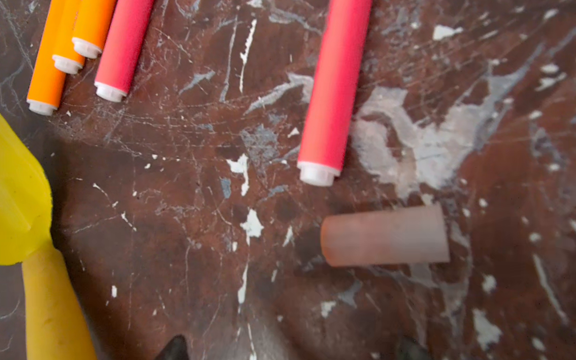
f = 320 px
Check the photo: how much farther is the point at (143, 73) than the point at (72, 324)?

2.7 centimeters.

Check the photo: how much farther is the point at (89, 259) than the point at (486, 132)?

7.1 centimeters.

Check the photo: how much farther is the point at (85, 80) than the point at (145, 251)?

4.1 centimeters.

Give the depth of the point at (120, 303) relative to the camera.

15.3 centimeters.

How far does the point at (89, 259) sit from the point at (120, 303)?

3.2 centimeters.

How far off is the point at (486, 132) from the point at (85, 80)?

21.2 centimeters.

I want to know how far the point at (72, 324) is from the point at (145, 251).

4.1 centimeters.

